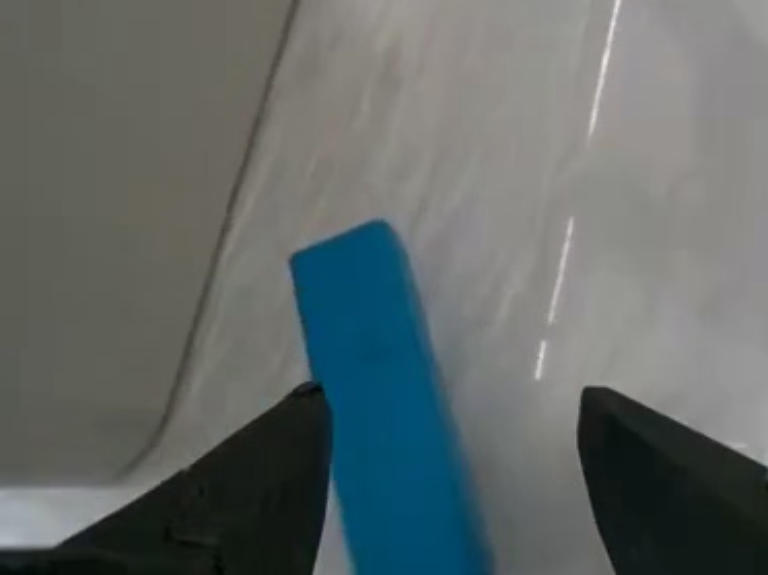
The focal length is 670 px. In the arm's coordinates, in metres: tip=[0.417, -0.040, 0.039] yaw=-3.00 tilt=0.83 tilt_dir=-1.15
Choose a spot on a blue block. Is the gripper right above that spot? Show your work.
Blue block: pixel (416, 540)
Where the gripper would land: (501, 463)
Error right in the image ≈ -0.016 m
Error up in the image ≈ -0.017 m
Image right, in the arm's axes = (cos(yaw), sin(yaw)) = (cos(-3.00), sin(-3.00)) = (-0.990, -0.141)
Image up, in the arm's axes = (-sin(yaw), cos(yaw)) = (0.141, -0.990)
Move = error right × image right + error up × image up = -0.016 × (-0.990, -0.141) + (-0.017) × (0.141, -0.990) = (0.013, 0.019) m
Goal = tip + move = (0.417, -0.040) + (0.013, 0.019) = (0.430, -0.021) m
Length of the move = √(0.013² + 0.019²) = 0.023 m
Lined up (within 0.02 m)? 0.023 ≥ 0.02, so no
